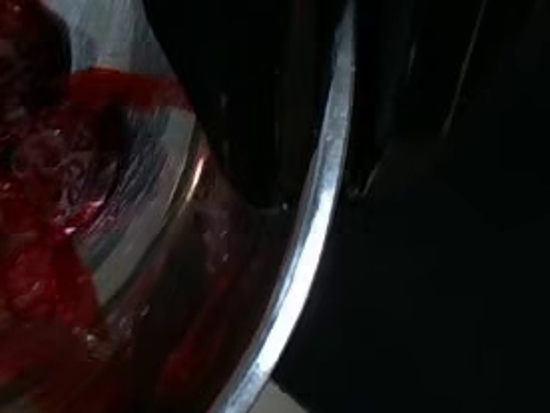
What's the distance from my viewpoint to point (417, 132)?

Roughly 8.3 centimetres

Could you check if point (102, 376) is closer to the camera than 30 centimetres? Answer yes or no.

Yes

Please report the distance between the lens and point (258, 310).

Roughly 10.4 centimetres

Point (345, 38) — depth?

Roughly 8.0 centimetres

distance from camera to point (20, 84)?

Roughly 14.6 centimetres

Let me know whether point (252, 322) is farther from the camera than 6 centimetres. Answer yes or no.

Yes

